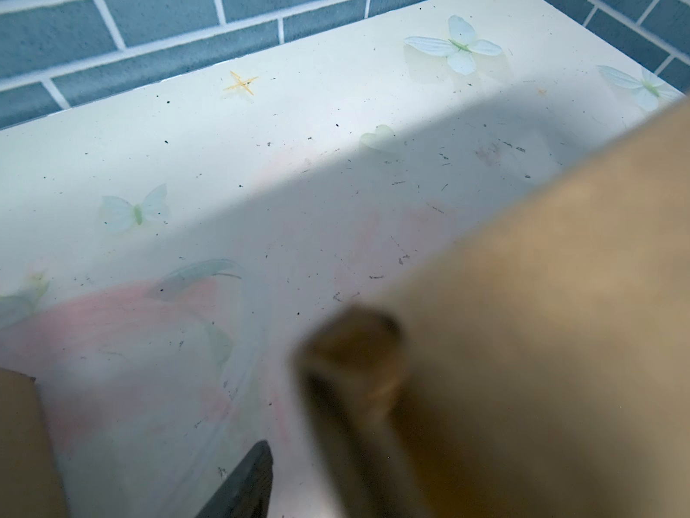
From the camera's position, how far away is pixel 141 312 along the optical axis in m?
0.18

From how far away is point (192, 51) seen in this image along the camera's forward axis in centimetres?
30.9

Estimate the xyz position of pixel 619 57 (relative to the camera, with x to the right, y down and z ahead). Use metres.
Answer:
(0.361, -0.246, 0.388)

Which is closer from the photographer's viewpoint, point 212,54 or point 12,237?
point 12,237

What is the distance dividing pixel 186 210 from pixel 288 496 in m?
0.18

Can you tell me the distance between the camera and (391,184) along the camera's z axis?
0.24m

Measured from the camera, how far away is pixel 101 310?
0.583 feet

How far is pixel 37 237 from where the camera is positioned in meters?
0.20

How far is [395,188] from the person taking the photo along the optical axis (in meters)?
0.24

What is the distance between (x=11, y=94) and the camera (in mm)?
253

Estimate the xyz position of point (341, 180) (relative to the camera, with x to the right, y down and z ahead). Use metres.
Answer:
(-0.003, -0.058, 0.242)

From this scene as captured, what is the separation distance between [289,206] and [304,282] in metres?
0.06

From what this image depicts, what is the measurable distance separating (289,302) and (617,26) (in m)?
0.61

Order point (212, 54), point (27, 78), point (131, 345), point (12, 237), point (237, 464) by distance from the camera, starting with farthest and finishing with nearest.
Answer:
point (212, 54) > point (27, 78) > point (12, 237) > point (131, 345) > point (237, 464)

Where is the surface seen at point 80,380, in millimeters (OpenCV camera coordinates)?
(-143, 61, 159)

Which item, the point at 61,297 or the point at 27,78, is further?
the point at 27,78

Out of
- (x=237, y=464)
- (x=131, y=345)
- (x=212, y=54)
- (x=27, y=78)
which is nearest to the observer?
(x=237, y=464)

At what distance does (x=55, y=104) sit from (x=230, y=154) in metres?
0.17

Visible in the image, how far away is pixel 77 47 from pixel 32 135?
0.08 metres

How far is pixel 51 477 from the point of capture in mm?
131

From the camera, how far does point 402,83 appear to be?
31.2cm

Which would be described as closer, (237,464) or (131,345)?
(237,464)

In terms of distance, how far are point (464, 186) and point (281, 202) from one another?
155 mm
